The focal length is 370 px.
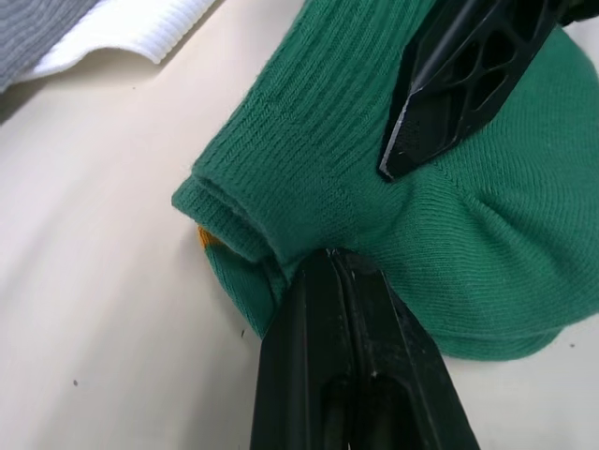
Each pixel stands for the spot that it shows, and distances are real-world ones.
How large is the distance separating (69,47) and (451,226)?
14.2 centimetres

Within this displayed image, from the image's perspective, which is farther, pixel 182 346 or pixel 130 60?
pixel 130 60

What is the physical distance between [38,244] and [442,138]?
0.12 m

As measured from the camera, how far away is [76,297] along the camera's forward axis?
103mm

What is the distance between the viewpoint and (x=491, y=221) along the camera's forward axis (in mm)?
95

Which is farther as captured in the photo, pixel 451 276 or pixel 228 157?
pixel 451 276

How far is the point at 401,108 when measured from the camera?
0.08 meters

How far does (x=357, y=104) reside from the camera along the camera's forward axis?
0.08 metres

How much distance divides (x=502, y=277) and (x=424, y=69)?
0.175ft

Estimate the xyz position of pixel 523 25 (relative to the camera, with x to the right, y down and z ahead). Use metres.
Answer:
(0.049, -0.043, 0.081)

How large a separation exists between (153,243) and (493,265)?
0.09m

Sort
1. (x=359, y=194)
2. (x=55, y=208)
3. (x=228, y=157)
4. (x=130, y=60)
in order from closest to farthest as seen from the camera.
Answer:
(x=228, y=157), (x=359, y=194), (x=55, y=208), (x=130, y=60)

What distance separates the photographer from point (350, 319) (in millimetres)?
64

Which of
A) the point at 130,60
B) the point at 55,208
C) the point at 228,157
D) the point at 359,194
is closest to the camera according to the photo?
the point at 228,157

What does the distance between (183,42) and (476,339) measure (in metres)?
0.15

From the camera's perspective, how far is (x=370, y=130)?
85 mm

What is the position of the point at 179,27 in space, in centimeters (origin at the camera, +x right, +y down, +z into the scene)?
(-4.8, -7.7, 14.5)

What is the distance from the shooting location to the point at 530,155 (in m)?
0.10

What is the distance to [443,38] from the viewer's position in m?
0.08

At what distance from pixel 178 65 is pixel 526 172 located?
0.416 feet

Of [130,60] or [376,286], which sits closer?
[376,286]

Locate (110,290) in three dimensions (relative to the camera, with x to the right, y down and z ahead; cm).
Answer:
(-5.3, 1.9, 10.4)

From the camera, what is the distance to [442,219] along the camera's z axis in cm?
9.6
